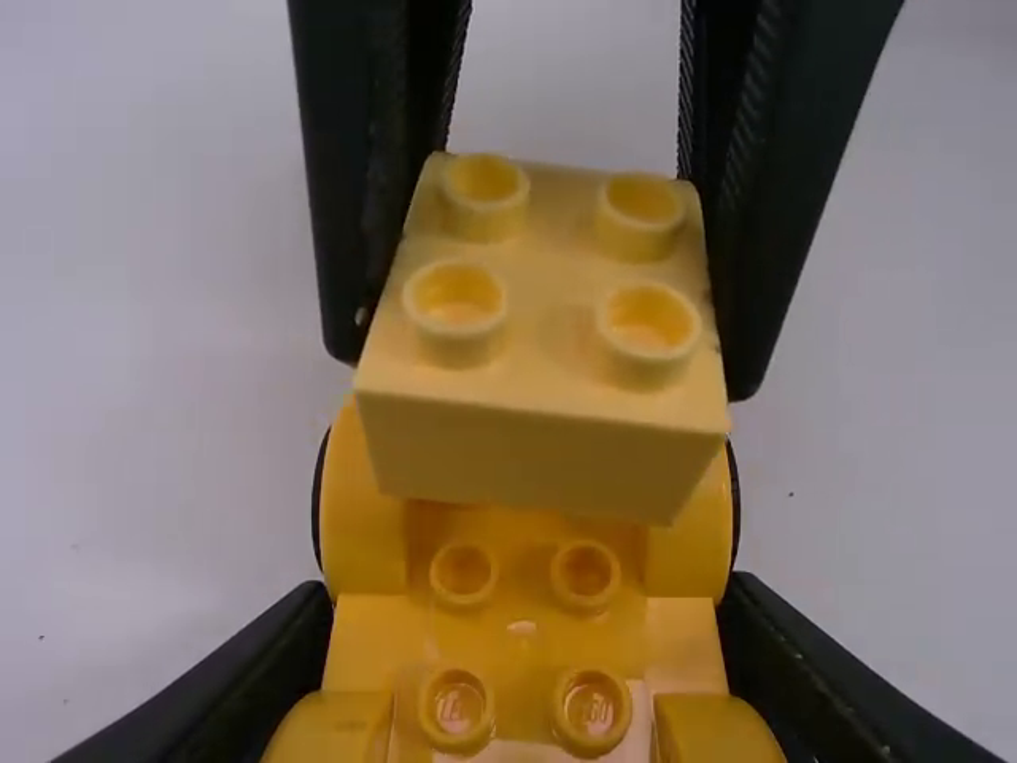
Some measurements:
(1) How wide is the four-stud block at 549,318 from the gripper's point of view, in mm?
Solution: about 31 millimeters
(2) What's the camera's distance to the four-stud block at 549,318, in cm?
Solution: about 5.7 centimeters
